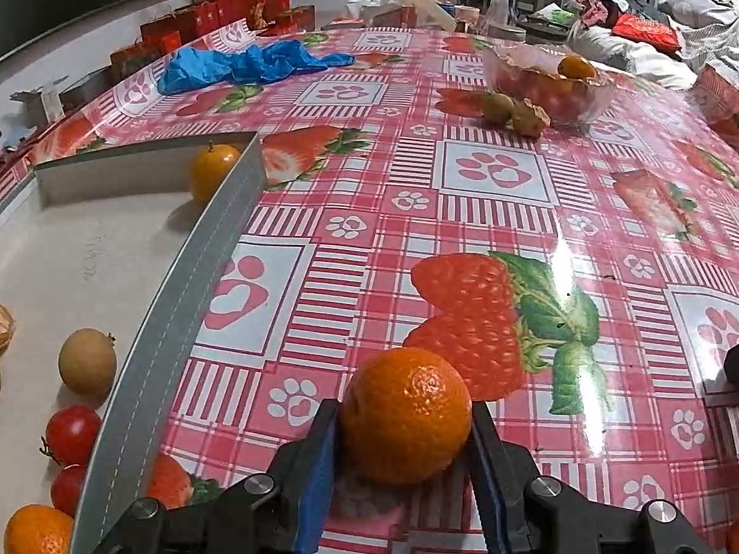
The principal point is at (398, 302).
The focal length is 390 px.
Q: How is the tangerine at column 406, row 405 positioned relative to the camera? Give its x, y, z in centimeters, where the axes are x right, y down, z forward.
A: (0.0, 2.3, 9.4)
